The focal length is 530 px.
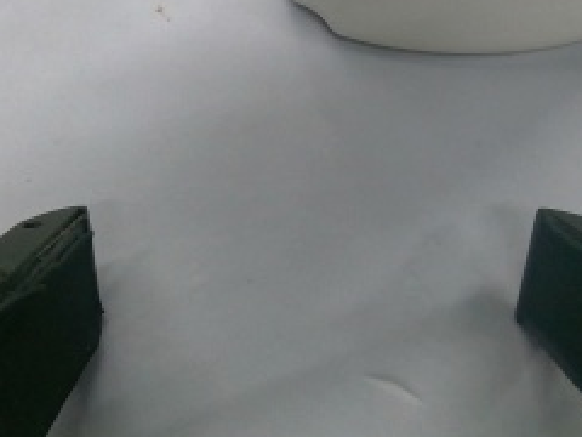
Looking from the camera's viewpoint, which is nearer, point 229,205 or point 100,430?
point 100,430

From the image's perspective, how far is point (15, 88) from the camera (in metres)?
0.125

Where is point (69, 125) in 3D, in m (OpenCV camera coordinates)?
(-0.051, -0.021, 0.121)

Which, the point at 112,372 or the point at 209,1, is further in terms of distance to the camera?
the point at 209,1

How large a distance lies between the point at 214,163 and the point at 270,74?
0.028 metres

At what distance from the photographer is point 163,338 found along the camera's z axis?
100 mm

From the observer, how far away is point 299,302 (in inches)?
4.10

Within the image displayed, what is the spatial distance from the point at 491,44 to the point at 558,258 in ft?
0.226

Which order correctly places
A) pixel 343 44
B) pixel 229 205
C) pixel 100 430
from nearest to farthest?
pixel 100 430 < pixel 229 205 < pixel 343 44

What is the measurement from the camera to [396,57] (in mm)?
133

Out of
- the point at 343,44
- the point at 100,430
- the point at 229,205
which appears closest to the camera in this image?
the point at 100,430

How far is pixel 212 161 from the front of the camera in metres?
0.118

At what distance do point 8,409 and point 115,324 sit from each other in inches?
1.42

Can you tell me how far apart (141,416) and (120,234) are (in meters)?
0.037

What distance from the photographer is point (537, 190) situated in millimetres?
117

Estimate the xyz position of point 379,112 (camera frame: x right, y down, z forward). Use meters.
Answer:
(0.021, -0.025, 0.125)

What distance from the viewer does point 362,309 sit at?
10.4cm

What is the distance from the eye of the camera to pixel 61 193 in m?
0.113

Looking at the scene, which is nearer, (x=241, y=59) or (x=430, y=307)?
(x=430, y=307)

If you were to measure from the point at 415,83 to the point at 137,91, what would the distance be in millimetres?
67

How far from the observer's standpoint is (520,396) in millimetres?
98

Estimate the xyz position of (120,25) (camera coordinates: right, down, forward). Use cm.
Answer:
(-4.3, -4.9, 13.4)
